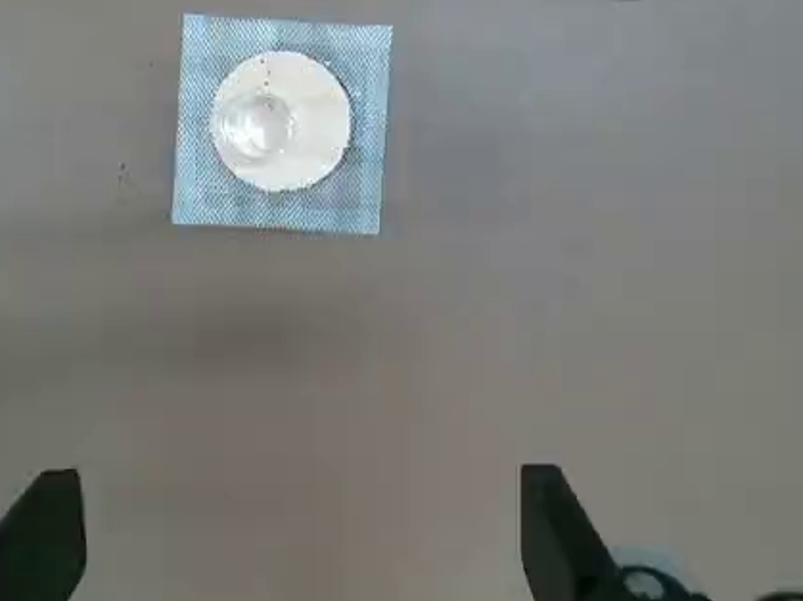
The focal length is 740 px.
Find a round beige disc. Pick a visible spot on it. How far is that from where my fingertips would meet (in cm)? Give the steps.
Where the fingertips would meet: at (308, 471), depth ≈ 15.6 cm
Round beige disc: at (280, 117), depth ≈ 43.6 cm
Ahead = object depth − fingertip depth = 43.6 − 15.6 = 28.0 cm
Right of the fingertips ≈ -3.2 cm
Down from the fingertips ≈ -11.0 cm
Distance = √(ahead² + right² + down²) = √(28.0² + (-3.2)² + (-11.0)²) = 30.3 cm
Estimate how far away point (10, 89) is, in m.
0.575
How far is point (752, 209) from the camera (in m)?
0.563
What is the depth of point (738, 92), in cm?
55.3
